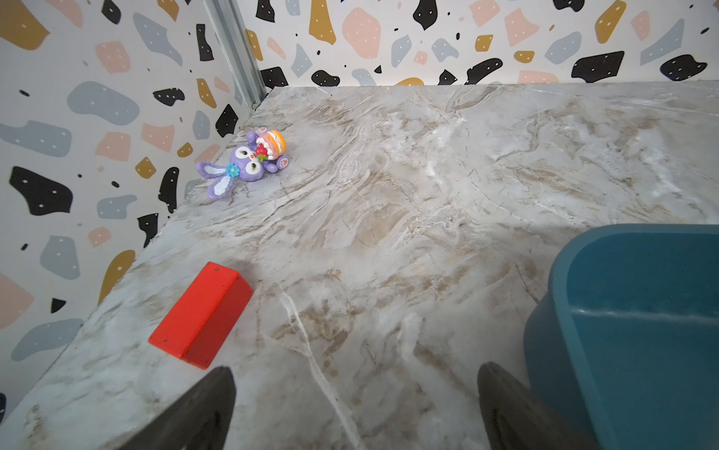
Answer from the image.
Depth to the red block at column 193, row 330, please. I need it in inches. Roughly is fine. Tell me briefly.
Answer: That's 6 in.
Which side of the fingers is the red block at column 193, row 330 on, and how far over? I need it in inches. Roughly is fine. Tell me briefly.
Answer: 4 in to the left or so.
